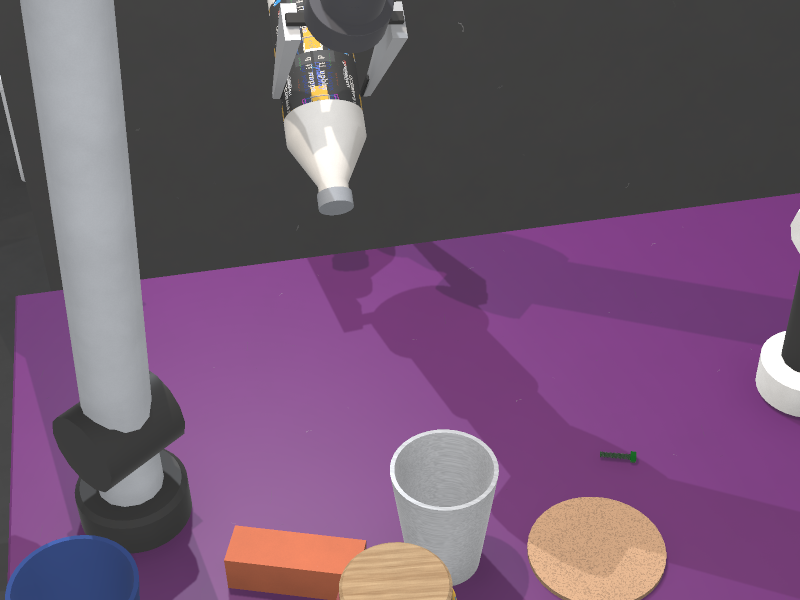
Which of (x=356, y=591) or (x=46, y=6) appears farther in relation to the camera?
(x=356, y=591)

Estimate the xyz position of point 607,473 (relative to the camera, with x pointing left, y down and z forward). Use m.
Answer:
(-0.155, 0.130, 1.050)

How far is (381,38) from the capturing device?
1101 mm

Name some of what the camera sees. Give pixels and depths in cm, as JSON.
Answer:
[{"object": "coaster", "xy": [596, 550], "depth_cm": 99.0}, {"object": "block", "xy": [288, 562], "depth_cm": 95.4}]

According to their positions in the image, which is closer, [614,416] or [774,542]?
[774,542]

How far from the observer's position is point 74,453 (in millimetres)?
958

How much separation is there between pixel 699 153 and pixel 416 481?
0.795 m

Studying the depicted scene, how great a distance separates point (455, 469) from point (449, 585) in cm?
17.2

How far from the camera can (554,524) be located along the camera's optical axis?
1.008 metres

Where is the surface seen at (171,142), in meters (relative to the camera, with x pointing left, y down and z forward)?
(0.242, -0.167, 1.484)

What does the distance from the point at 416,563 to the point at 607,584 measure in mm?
202

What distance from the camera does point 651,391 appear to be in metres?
1.115

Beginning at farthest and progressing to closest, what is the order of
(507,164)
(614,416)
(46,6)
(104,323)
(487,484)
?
(507,164) > (614,416) > (487,484) > (104,323) > (46,6)

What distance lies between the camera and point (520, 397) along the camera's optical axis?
1113mm

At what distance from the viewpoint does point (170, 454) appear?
3.363ft

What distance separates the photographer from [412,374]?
3.723ft

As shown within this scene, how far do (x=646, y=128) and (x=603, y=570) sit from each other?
0.737m

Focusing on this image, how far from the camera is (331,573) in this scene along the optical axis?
0.947m
